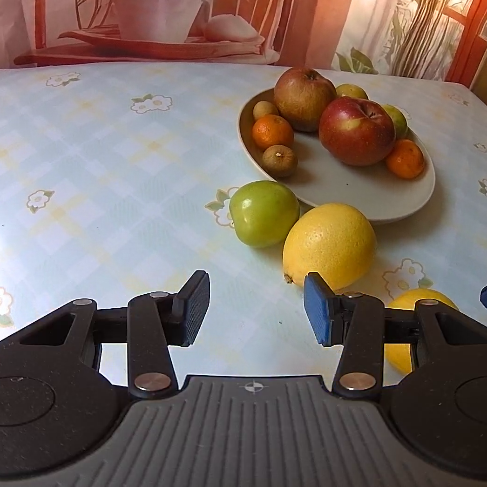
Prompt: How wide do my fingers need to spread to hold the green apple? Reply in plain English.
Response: Maybe 4.7 centimeters.

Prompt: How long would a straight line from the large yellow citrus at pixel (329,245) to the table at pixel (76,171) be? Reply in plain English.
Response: Close to 21.5 centimeters.

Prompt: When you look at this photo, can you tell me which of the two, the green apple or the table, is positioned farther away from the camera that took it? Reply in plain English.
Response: It's the table.

